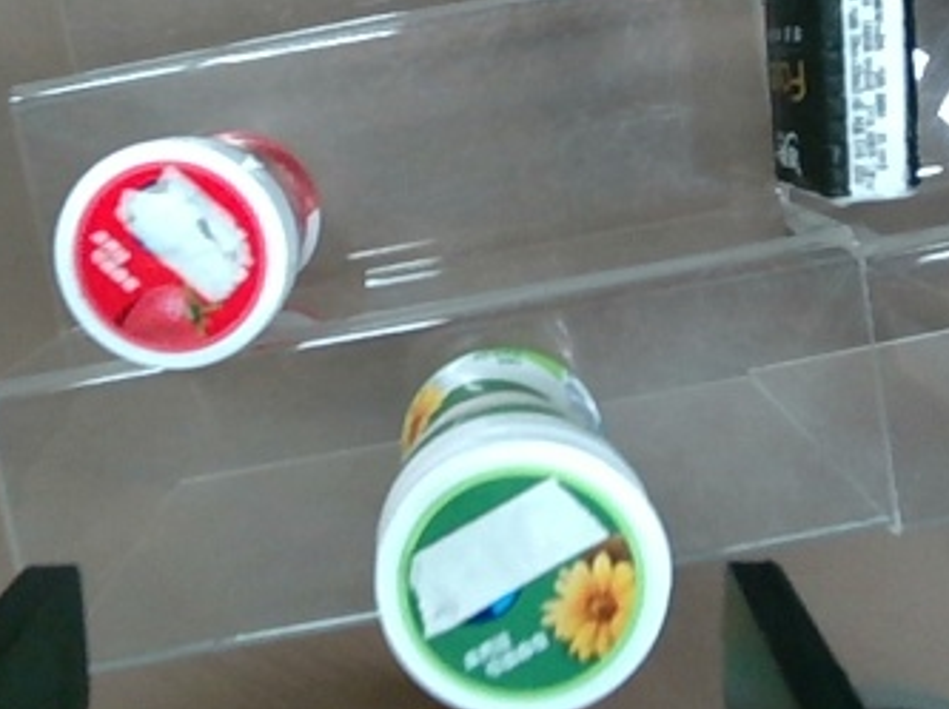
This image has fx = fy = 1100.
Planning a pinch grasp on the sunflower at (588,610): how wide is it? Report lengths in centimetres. 1.5
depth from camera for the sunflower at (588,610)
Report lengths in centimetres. 20.1
